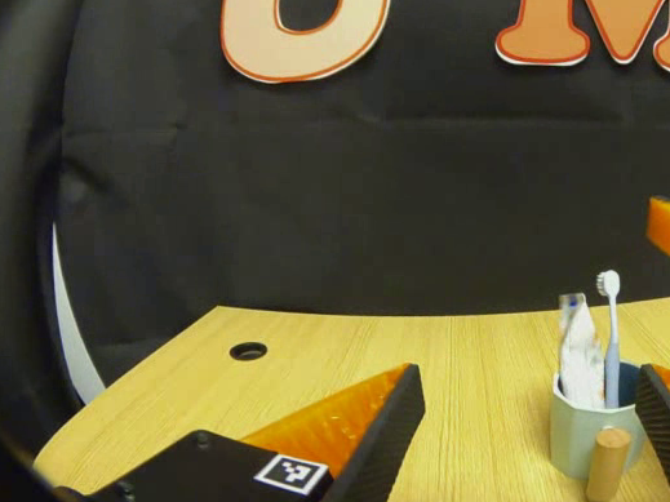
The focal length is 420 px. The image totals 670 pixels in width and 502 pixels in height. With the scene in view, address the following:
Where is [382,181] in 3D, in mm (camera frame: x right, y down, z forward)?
(64, -107, 557)

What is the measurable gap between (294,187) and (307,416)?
0.507 metres

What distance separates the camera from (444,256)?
0.571 meters

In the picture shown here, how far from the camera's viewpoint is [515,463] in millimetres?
325

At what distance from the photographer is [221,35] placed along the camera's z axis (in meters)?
0.557

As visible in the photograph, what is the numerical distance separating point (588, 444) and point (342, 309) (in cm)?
44.6

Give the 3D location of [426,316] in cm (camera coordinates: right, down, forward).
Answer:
(13.6, 11.6, 62.4)

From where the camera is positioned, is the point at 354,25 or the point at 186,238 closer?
the point at 354,25

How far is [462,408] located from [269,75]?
547 mm

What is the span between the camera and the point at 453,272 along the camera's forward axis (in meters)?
0.576

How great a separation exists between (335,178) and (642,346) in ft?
1.624

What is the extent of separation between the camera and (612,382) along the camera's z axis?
0.253 metres

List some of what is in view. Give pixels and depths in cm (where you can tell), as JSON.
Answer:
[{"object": "toothbrush", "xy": [611, 338]}, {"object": "pale blue-grey cup", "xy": [582, 436], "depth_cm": 25.6}]

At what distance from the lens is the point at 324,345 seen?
0.601 meters

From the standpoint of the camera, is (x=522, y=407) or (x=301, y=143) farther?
(x=301, y=143)

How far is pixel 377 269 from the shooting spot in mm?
613

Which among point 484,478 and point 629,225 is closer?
point 484,478

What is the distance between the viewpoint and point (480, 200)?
522mm
